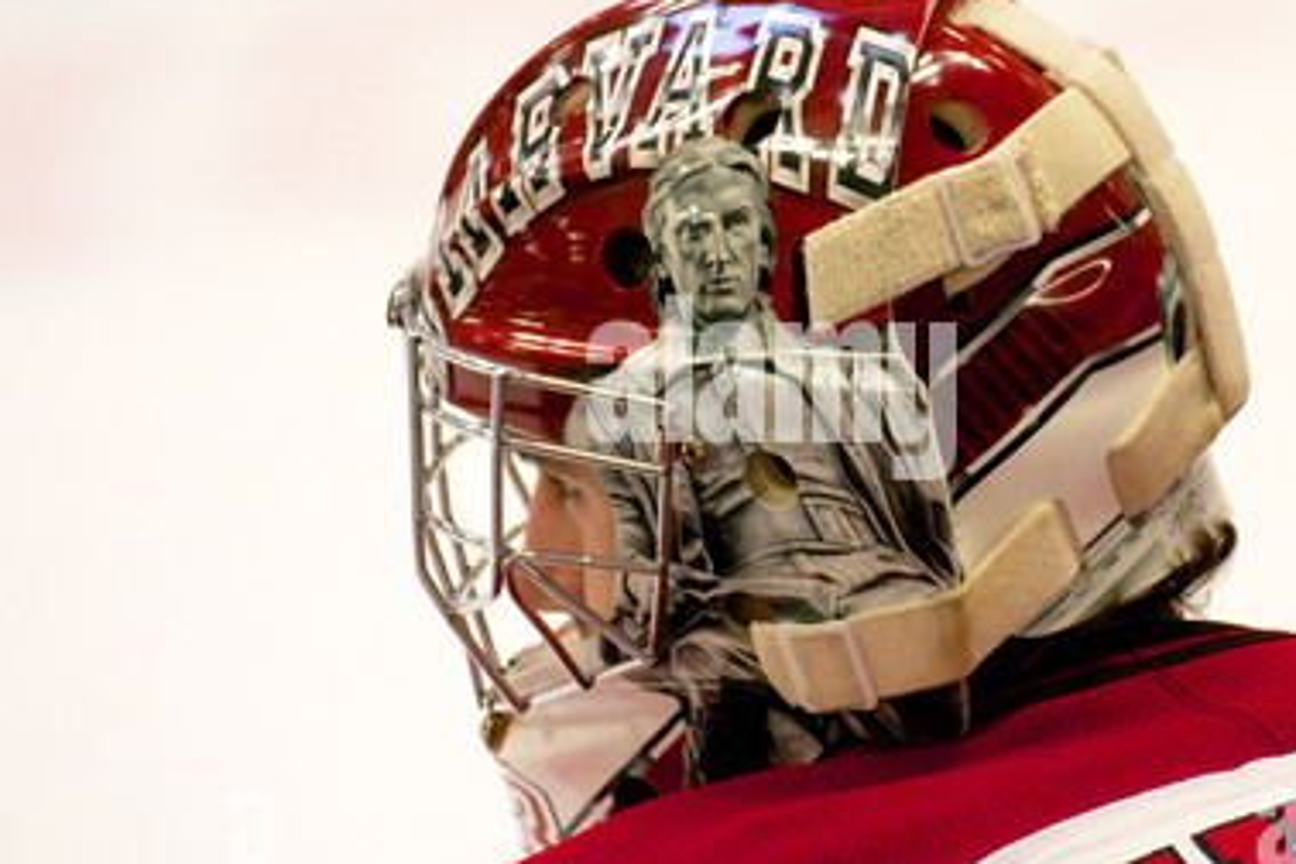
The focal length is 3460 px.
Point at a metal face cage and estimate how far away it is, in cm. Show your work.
Position in the image: (495, 522)
Opposite edges: (413, 279), (581, 687)
Size in the image = sqrt((581 - 413)**2 + (687 - 279)**2) = 441 px
Real size ~ 16.0 cm
Distance = focal length * real size / size in the image = 3460 * 16.0 / 441 = 125.5 cm
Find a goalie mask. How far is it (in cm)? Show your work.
Position in the image: (797, 365)
Opposite edges: (481, 687), (1112, 56)
Size in the image = sqrt((1112 - 481)**2 + (687 - 56)**2) = 892 px
Real size ~ 30.0 cm
Distance = focal length * real size / size in the image = 3460 * 30.0 / 892 = 116.4 cm
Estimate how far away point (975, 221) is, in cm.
113.2
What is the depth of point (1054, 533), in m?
1.16
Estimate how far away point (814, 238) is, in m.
1.13
